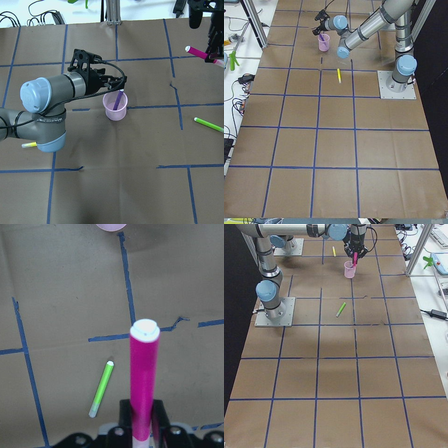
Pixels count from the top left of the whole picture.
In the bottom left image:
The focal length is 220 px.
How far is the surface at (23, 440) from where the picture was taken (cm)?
51.6 cm
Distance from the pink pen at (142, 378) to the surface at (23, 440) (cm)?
50.1 cm
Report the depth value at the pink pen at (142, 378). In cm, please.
12.4 cm
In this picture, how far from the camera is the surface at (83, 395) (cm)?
48.9 cm
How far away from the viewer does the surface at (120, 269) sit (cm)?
44.0 cm
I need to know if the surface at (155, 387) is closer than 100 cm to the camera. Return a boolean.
true
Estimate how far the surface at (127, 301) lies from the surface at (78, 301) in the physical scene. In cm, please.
10.3 cm
